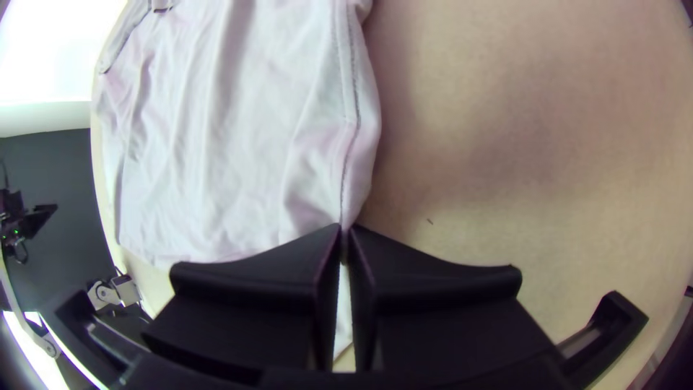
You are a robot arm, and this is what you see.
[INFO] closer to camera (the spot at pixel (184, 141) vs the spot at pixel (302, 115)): the spot at pixel (302, 115)
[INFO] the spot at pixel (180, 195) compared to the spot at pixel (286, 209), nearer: the spot at pixel (286, 209)
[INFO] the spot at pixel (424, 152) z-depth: 11 centimetres
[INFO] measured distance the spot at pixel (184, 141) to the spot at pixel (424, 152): 19 centimetres
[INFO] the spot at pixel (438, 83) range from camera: 11 centimetres
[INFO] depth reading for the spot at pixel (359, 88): 11 centimetres
